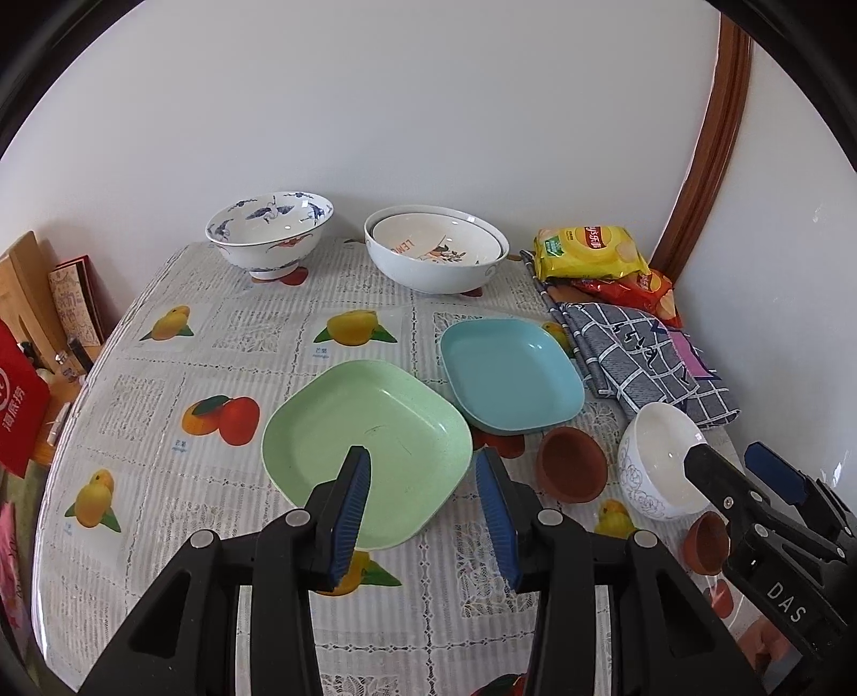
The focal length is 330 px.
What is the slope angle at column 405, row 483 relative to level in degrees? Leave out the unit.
6
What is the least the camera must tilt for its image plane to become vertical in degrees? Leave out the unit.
44
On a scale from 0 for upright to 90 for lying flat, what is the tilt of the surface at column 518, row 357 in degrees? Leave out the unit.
82
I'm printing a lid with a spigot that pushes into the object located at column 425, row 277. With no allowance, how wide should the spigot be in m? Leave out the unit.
0.188
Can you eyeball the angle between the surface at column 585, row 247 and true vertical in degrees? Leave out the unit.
59
